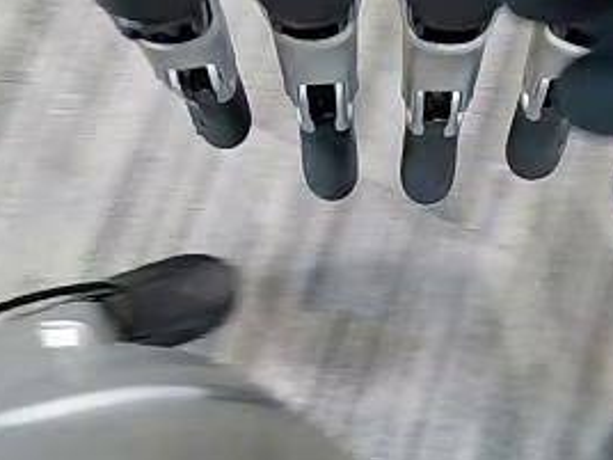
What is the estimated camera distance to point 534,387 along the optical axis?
0.619 m

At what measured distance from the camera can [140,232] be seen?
583mm

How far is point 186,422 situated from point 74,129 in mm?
426

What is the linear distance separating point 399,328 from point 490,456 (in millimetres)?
144

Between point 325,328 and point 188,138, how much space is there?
187mm

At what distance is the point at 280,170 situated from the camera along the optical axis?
1.975ft

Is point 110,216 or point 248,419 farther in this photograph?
point 110,216

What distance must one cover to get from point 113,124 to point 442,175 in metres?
0.434

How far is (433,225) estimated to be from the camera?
2.024 ft

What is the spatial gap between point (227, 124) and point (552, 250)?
1.681 ft

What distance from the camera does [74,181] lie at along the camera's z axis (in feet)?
1.908

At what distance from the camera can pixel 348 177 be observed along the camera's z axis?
21.0 cm

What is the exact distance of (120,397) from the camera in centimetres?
21.8

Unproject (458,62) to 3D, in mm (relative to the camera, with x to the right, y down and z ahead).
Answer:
(33, -36, 154)

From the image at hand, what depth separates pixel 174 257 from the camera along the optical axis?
566 mm

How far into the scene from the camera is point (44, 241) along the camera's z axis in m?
0.575

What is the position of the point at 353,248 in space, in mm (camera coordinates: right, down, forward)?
(40, 16, 604)

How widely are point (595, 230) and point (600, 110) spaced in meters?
0.623

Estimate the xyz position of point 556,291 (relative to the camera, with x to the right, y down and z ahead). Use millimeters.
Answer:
(230, 57, 631)
